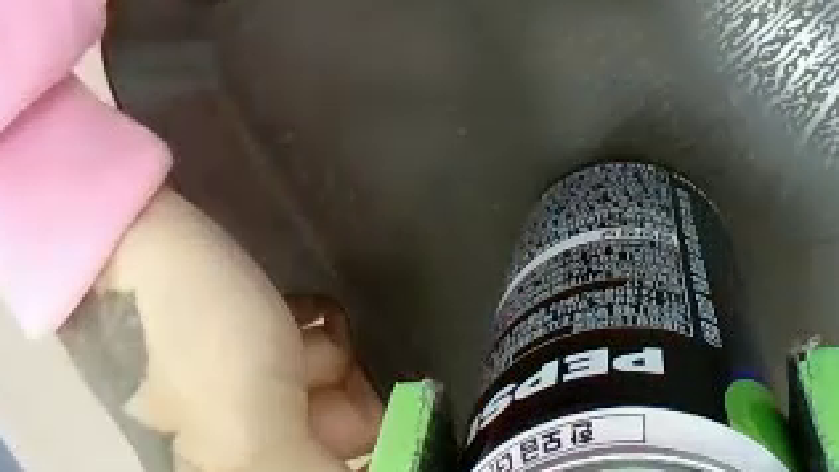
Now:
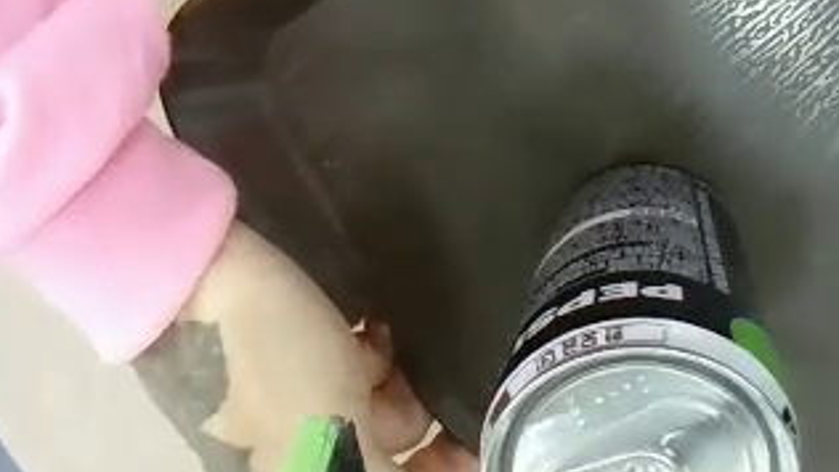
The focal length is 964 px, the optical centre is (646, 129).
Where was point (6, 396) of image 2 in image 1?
[13, 403]
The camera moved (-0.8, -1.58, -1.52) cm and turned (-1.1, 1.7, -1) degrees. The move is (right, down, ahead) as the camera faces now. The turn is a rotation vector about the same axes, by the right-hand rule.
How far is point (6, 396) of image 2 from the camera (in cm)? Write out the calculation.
Match in image 1: (13, 403)
Lens distortion: too large to triangulate
Depth ≈ 53.2 cm
